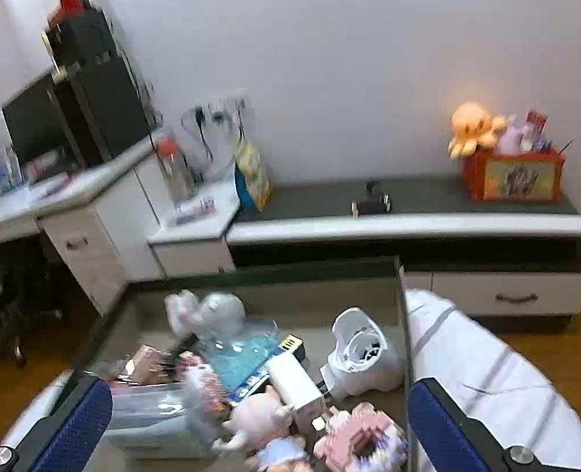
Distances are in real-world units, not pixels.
The segment joining the spot at pixel (337,131) and the spot at pixel (153,66) has a length of 0.758 m.
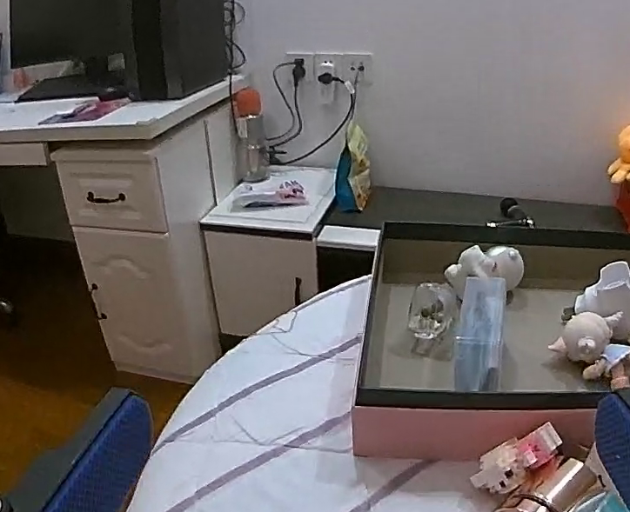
The segment joining the spot at pixel (570,131) and the spot at pixel (297,256) has a length of 0.829 m.
